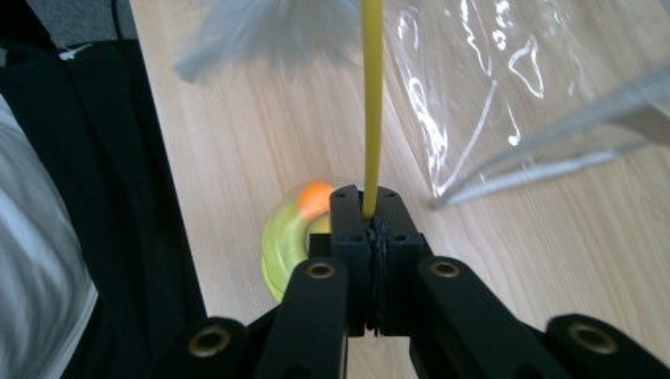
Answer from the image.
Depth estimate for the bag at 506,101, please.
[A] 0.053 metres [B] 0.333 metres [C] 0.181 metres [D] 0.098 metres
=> B
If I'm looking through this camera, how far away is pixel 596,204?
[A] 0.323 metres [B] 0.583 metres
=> A
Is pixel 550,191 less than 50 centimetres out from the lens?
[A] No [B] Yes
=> B
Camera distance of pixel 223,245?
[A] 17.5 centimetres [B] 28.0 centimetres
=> B
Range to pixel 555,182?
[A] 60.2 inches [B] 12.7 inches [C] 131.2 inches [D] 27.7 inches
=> B
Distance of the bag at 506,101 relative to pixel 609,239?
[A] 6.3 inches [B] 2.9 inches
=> A
